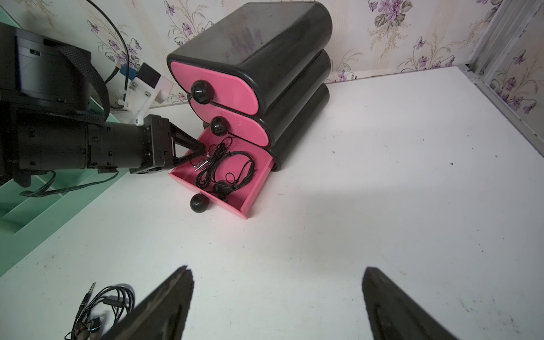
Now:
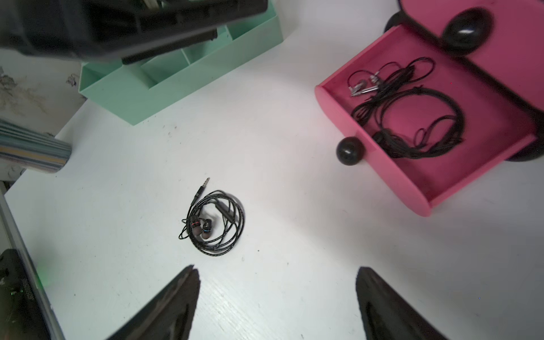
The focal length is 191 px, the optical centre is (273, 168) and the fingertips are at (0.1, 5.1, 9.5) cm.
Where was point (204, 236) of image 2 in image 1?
[94, 337]
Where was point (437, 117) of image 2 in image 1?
[244, 164]
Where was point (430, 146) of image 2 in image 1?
[242, 180]
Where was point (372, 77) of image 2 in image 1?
[207, 155]
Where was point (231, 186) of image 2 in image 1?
[118, 277]
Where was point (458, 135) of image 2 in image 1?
[253, 168]
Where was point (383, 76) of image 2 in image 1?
[211, 153]
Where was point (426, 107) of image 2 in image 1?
[237, 161]
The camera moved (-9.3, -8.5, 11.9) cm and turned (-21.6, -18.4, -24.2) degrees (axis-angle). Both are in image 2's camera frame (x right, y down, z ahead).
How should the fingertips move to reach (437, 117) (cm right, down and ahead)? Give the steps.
Same point in image 1: (244, 164)
Lens distortion: small
Corrected for the turn = (244, 164) rotated by (21.6, 18.4, 24.2) degrees = (326, 90)
Parallax in x = 326 - 437 = -111 px
Pixels from centre = 326 - 273 = 53 px
Depth = (focal length * move right - pixels from centre * move ahead) / parallax = (191 * (-9.3) - 53 * 11.9) / (-111) = (-1776.3 - 630.7) / (-111) = -2407 / (-111) = 21.7 cm
Right of the camera ≈ 18.7 cm
Down from the camera ≈ -5.5 cm
Offset = (right, down, depth) - fingertips = (18.7, -5.5, 21.7) - (0.1, 5.1, 9.5) = (18.6, -10.6, 12.2) cm
Between the fingers? no
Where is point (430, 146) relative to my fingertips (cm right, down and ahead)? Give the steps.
Same point in image 1: (242, 180)
Lens distortion: small
Corrected for the turn = (242, 180) rotated by (21.6, 18.4, 24.2) degrees = (316, 106)
Parallax in x = 316 - 430 = -114 px
Pixels from centre = 316 - 273 = 43 px
Depth = (focal length * move right - pixels from centre * move ahead) / parallax = (191 * (-9.3) - 43 * 11.9) / (-114) = (-1776.3 - 511.7) / (-114) = -2288 / (-114) = 20.1 cm
Right of the camera = (x - centre x) * depth / focal length = (430 - 273) * 20.1 / 191 = 16.5 cm
Down from the camera = (y - centre y) * depth / focal length = (146 - 168) * 20.1 / 191 = -2.3 cm
Offset = (right, down, depth) - fingertips = (16.5, -2.3, 20.1) - (0.1, 5.1, 9.5) = (16.4, -7.4, 10.6) cm
Between the fingers? no
